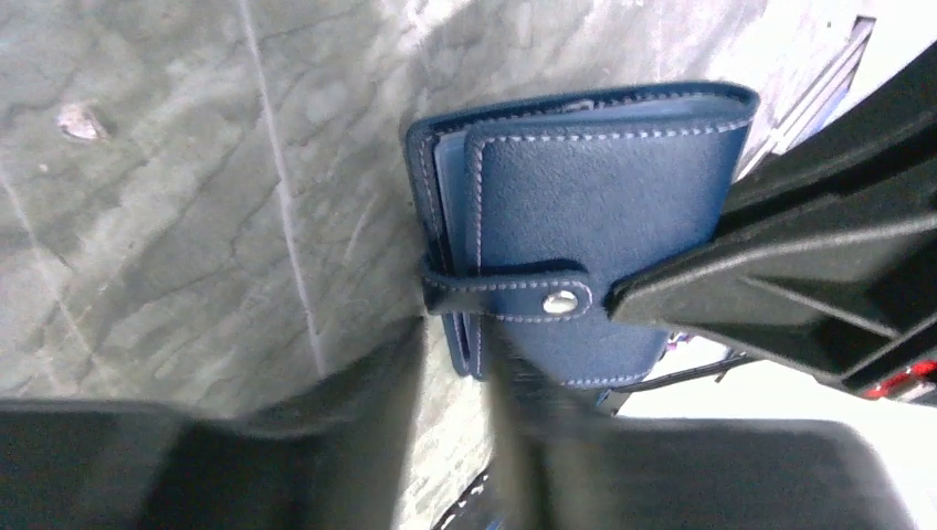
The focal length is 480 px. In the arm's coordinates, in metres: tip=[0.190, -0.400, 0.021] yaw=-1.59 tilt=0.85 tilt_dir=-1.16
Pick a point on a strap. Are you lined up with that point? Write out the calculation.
Strap: at (560, 299)
Spot straight below the gripper: (447, 323)
Error right in the image ≈ 0.014 m
Error up in the image ≈ 0.017 m
Image right, in the arm's axes = (cos(yaw), sin(yaw)) = (cos(-1.59), sin(-1.59)) = (-0.019, -1.000)
Image up, in the arm's axes = (-sin(yaw), cos(yaw)) = (1.000, -0.019)
Move = error right × image right + error up × image up = 0.014 × (-0.019, -1.000) + 0.017 × (1.000, -0.019) = (0.017, -0.014) m
New position = tip + move = (0.190, -0.400) + (0.017, -0.014) = (0.207, -0.414) m
Distance to move = √(0.017² + (-0.014)²) = 0.022 m
Lined up (within 0.02 m)? 0.022 ≥ 0.02, so no
